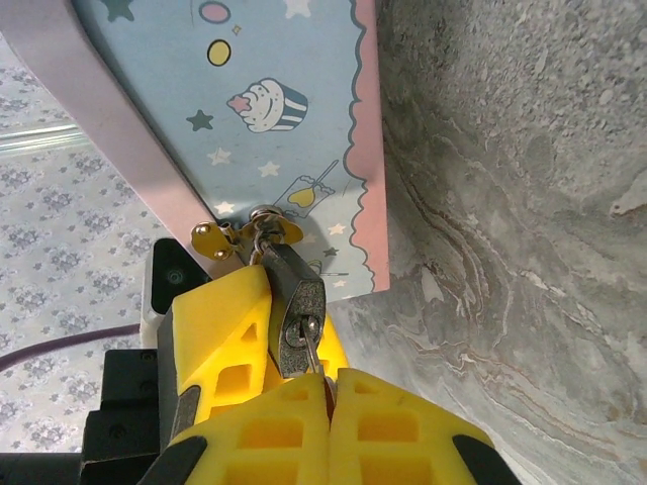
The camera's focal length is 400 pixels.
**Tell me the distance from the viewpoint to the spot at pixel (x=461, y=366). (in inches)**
6.9 inches from the camera.

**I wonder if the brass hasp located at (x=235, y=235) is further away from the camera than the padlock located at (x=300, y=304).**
yes

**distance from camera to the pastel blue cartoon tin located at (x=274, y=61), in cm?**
About 10.0 centimeters from the camera.

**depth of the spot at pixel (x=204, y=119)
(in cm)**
It's 10.7 centimeters away.

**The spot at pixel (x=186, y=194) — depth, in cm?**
It's roughly 12.1 centimeters from the lens.

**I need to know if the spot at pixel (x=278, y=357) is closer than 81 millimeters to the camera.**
no

